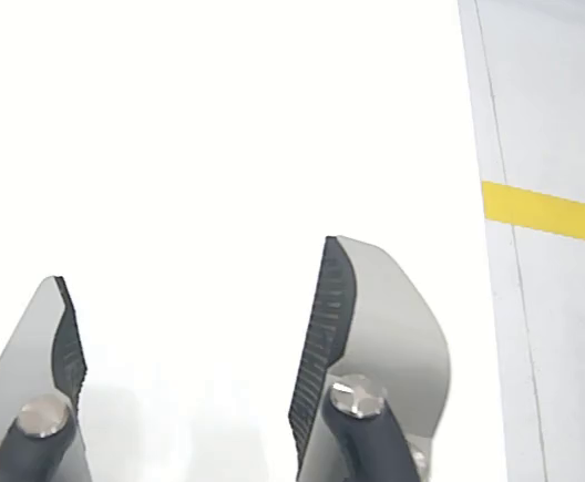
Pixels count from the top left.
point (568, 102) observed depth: 139 cm
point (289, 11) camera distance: 30 cm
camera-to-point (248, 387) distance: 20 cm
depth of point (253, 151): 25 cm
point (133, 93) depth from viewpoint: 25 cm
